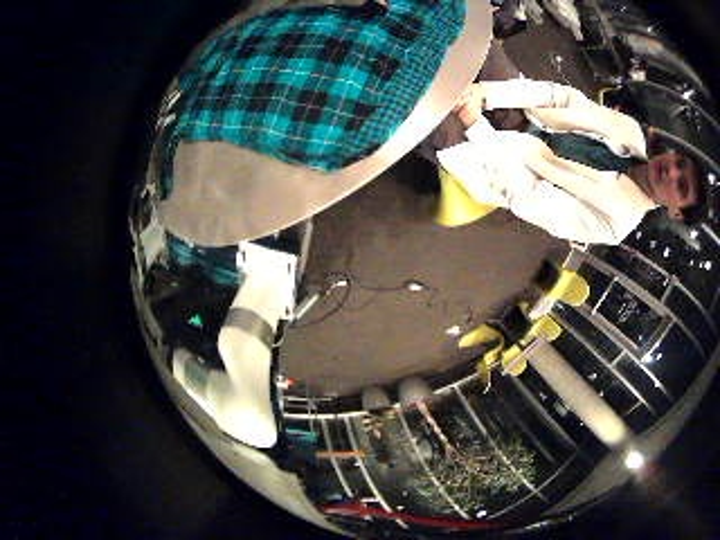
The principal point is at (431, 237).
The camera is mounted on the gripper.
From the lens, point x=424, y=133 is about 23.6 cm away.
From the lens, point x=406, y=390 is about 207.4 cm away.
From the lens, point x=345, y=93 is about 15.9 cm away.
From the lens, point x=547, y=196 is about 40.2 cm away.
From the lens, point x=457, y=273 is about 153.1 cm away.
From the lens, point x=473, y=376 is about 279.8 cm away.
